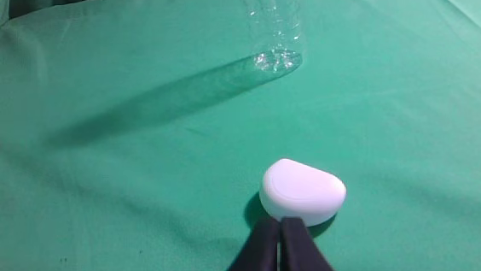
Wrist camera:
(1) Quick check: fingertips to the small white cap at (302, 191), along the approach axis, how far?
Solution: 13.8 centimetres along the approach axis.
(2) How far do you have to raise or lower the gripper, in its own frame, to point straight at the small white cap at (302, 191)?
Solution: Go 5.5 centimetres down.
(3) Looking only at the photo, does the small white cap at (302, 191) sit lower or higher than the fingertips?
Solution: The small white cap at (302, 191) is higher in the photo.
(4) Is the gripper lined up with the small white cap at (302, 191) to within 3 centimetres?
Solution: no
